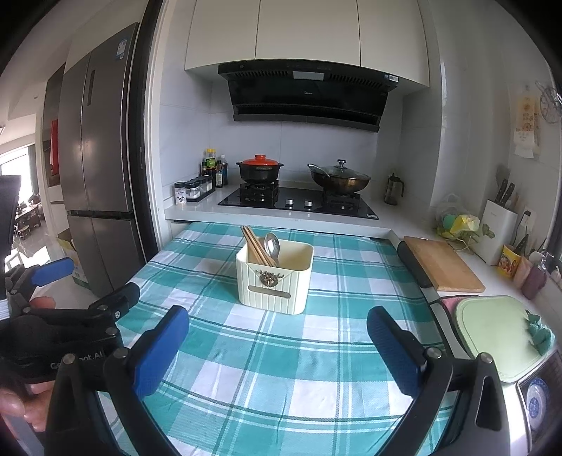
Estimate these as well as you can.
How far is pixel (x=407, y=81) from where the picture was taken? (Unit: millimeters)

About 705 mm.

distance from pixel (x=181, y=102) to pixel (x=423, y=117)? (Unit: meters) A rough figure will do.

It comes to 1.27 m.

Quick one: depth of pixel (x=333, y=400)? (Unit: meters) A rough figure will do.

0.29 m, roughly.

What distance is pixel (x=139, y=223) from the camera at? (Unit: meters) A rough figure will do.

I'd estimate 0.90 m.

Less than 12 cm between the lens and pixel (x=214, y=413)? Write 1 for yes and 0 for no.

0

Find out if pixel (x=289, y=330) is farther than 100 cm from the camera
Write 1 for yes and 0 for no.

0

